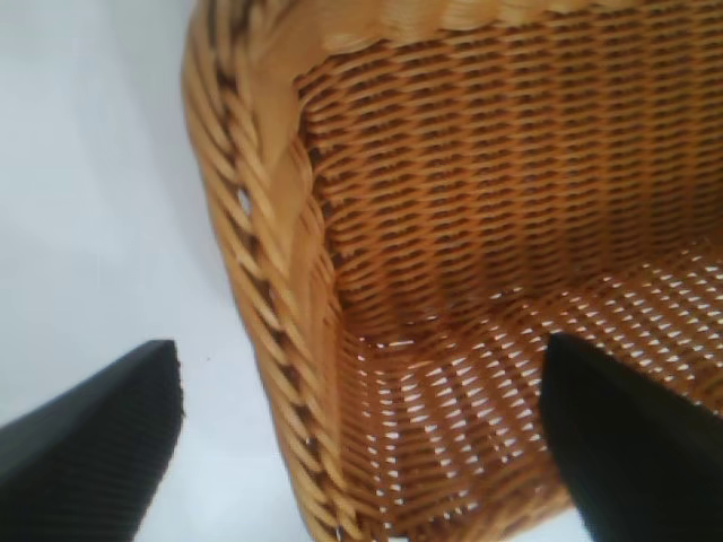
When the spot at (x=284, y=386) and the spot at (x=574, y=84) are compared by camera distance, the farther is the spot at (x=574, y=84).
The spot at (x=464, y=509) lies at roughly 0.198 m from the camera.
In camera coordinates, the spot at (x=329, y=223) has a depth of 0.230 m.
